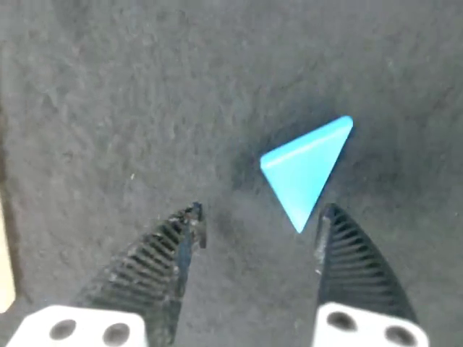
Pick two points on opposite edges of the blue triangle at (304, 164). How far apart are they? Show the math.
True span: about 2.3 cm
Edges: (273, 149), (328, 176)
Apparent span = sqrt((328 - 273)^2 + (176 - 149)^2) = 61 px
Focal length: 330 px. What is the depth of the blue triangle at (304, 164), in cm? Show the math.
Depth = focal length * true span / apparent span = 330 * 2.3 / 61 = 12.4 cm
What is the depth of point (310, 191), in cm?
12.4
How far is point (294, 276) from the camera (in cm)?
15.5
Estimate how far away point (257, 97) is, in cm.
11.5
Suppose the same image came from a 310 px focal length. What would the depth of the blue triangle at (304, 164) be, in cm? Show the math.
Depth = focal length * true span / apparent span = 310 * 2.3 / 61 = 11.7 cm
